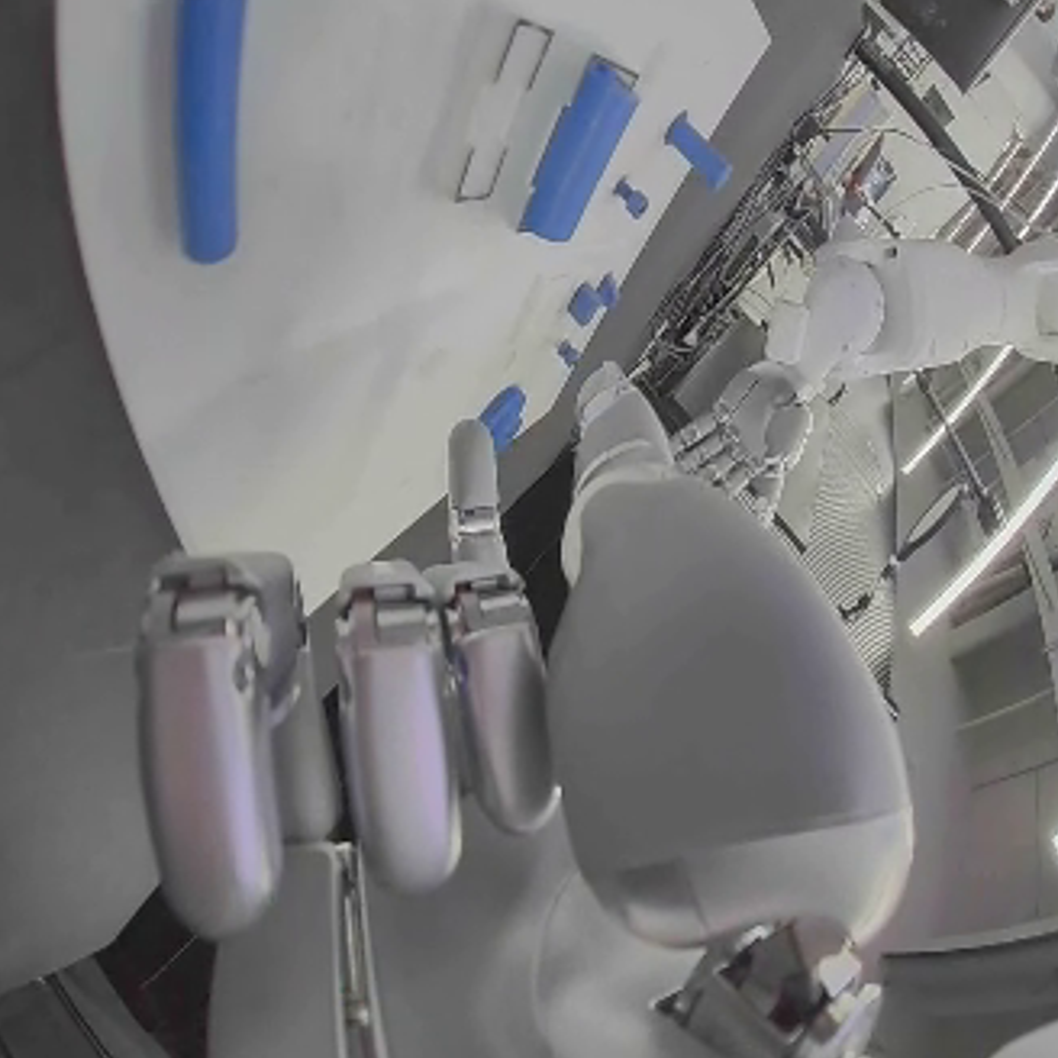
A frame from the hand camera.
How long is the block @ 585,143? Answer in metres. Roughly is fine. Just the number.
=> 0.06
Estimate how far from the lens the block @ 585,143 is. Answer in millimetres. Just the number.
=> 144
